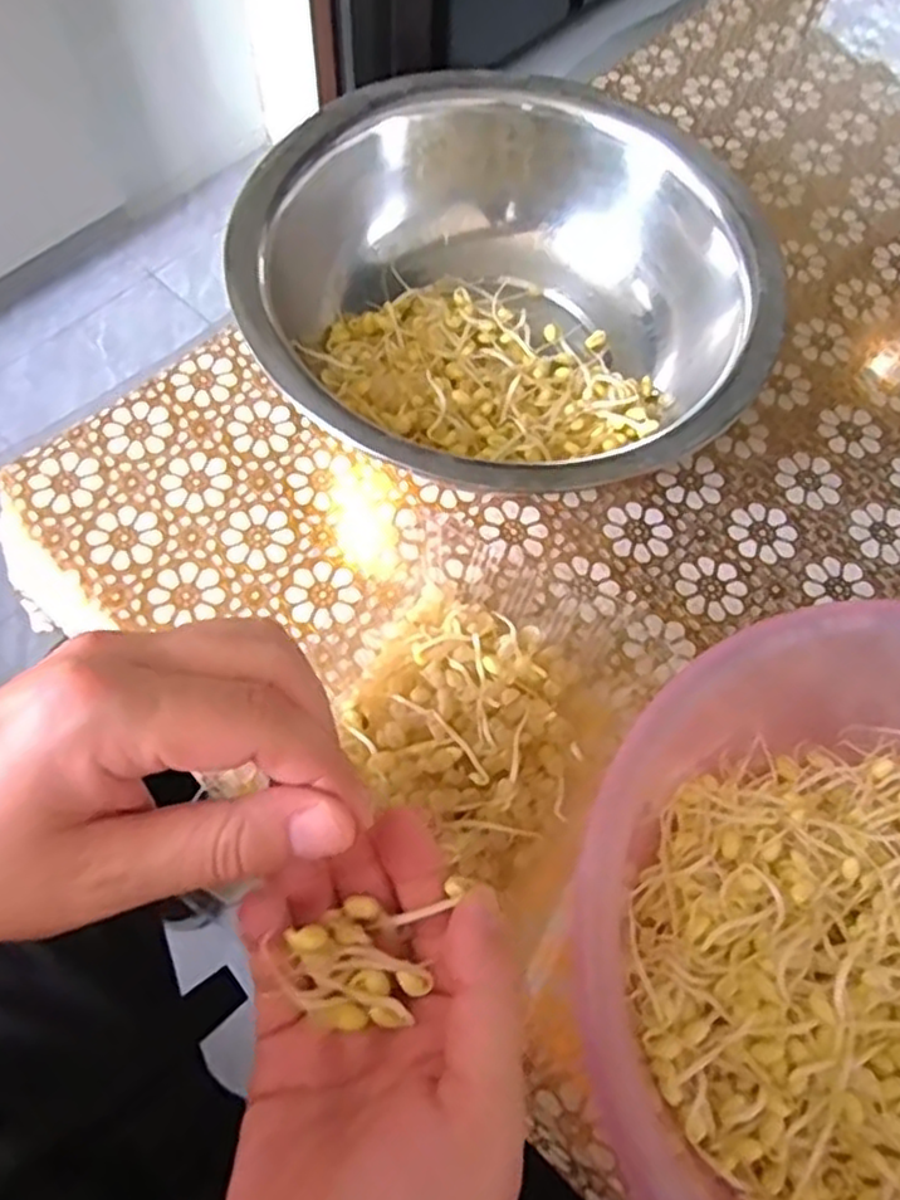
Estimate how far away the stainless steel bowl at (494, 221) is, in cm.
46.0
